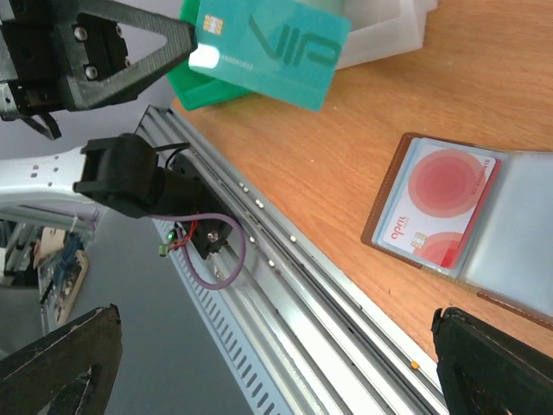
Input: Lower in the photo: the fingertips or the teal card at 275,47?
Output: the fingertips
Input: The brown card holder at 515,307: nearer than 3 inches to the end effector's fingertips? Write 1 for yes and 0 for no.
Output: 0
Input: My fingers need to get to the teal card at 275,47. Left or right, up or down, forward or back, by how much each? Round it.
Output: left: 0 inches; up: 3 inches; forward: 6 inches
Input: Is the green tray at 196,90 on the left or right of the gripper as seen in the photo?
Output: left
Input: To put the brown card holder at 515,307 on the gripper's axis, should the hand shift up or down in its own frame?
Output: down
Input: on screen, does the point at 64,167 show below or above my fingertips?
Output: above
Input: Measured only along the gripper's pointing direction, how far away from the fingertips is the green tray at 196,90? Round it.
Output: 17 inches
